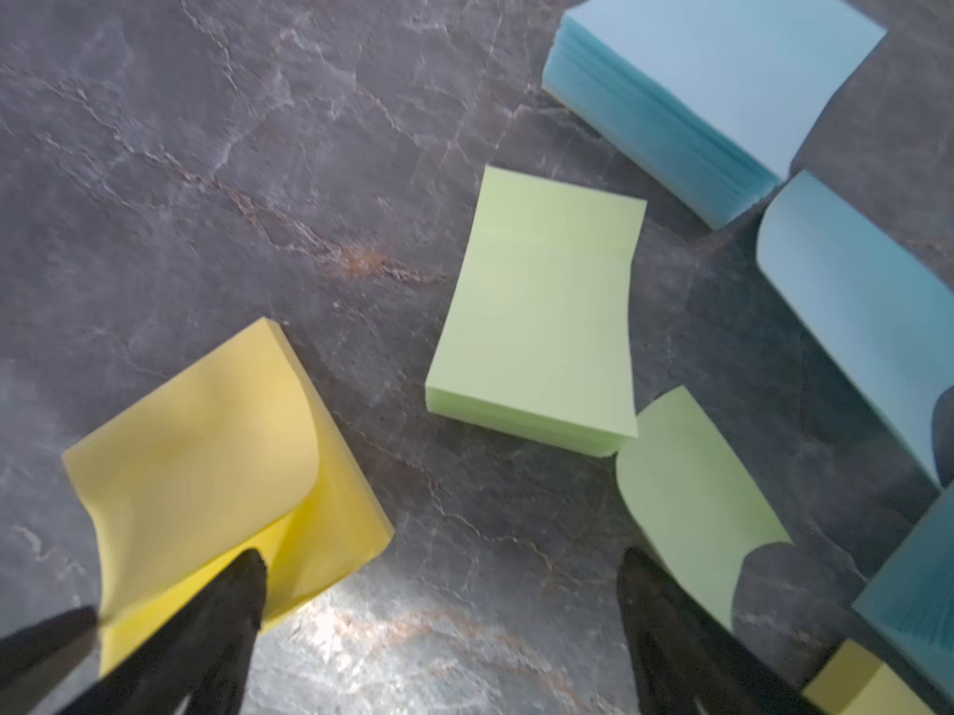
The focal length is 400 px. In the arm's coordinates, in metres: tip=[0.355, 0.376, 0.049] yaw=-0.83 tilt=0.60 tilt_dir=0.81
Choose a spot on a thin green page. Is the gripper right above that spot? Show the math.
Thin green page: at (698, 504)
Spot straight below the gripper: (444, 531)
Gap right in the image: about 0.080 m
Gap up in the image: about 0.010 m
Image right, in the arm's axes = (cos(yaw), sin(yaw)) = (cos(-0.83), sin(-0.83)) = (0.675, -0.738)
Image up, in the arm's axes = (-sin(yaw), cos(yaw)) = (0.738, 0.675)
Move = gap right * image right + gap up * image up = 0.080 * (0.675, -0.738) + 0.010 * (0.738, 0.675) = (0.061, -0.052) m
Target = tip + move = (0.355, 0.376) + (0.061, -0.052) = (0.416, 0.324) m
Distance to move = sqrt(0.061^2 + (-0.052)^2) = 0.080 m
Lined up (within 0.02 m)? 0.080 >= 0.02, so no
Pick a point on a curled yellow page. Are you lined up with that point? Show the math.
Curled yellow page: at (316, 522)
Spot straight below the gripper: (444, 531)
Gap right in the image: about -0.036 m
Gap up in the image: about 0.007 m
Image right, in the arm's axes = (cos(yaw), sin(yaw)) = (cos(-0.83), sin(-0.83)) = (0.675, -0.738)
Image up, in the arm's axes = (-sin(yaw), cos(yaw)) = (0.738, 0.675)
Move = gap right * image right + gap up * image up = -0.036 * (0.675, -0.738) + 0.007 * (0.738, 0.675) = (-0.019, 0.031) m
Target = tip + move = (0.355, 0.376) + (-0.019, 0.031) = (0.336, 0.407) m
Distance to move = sqrt((-0.019)^2 + 0.031^2) = 0.036 m
Lined up (within 0.02 m)? 0.036 >= 0.02, so no
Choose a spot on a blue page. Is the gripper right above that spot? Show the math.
Blue page: at (905, 338)
Spot straight below the gripper: (444, 531)
Gap right in the image: about 0.145 m
Gap up in the image: about 0.059 m
Image right, in the arm's axes = (cos(yaw), sin(yaw)) = (cos(-0.83), sin(-0.83)) = (0.675, -0.738)
Image up, in the arm's axes = (-sin(yaw), cos(yaw)) = (0.738, 0.675)
Move = gap right * image right + gap up * image up = 0.145 * (0.675, -0.738) + 0.059 * (0.738, 0.675) = (0.141, -0.067) m
Target = tip + move = (0.355, 0.376) + (0.141, -0.067) = (0.496, 0.309) m
Distance to move = sqrt(0.141^2 + (-0.067)^2) = 0.156 m
Lined up (within 0.02 m)? 0.156 >= 0.02, so no
